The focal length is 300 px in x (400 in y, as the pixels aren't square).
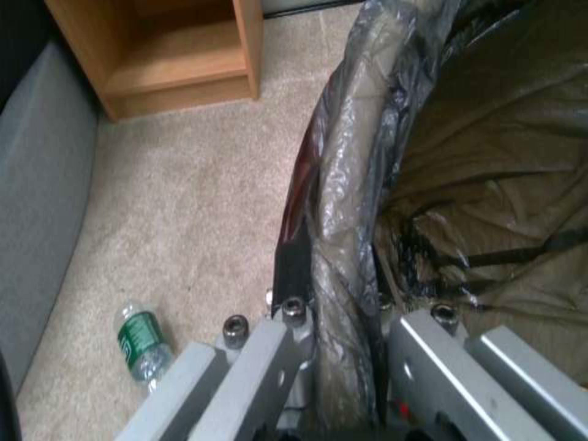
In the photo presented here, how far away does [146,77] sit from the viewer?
0.773 meters

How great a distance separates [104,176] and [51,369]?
1.134 feet

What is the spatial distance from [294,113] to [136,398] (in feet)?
1.808

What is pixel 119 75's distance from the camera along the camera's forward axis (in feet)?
2.576

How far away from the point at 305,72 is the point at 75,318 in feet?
2.206

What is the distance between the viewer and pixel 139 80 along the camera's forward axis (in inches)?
30.21

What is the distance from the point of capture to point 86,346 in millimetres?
532

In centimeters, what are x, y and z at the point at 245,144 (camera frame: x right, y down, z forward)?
(-11.4, -13.7, 71.2)

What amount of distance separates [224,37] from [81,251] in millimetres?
532

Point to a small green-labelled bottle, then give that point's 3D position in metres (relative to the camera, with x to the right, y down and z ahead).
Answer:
(143, 351), at (-0.228, 0.146, 0.452)

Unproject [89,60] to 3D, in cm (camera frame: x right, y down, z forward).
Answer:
(-49.5, -29.4, 72.1)

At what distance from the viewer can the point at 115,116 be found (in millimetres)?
812

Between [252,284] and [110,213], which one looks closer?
[252,284]

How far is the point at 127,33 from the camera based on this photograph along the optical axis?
86.1cm

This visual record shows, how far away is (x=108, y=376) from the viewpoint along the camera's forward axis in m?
0.505

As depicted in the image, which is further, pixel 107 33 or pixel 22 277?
pixel 107 33

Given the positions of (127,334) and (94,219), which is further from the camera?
(94,219)

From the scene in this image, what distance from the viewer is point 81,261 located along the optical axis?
617 mm
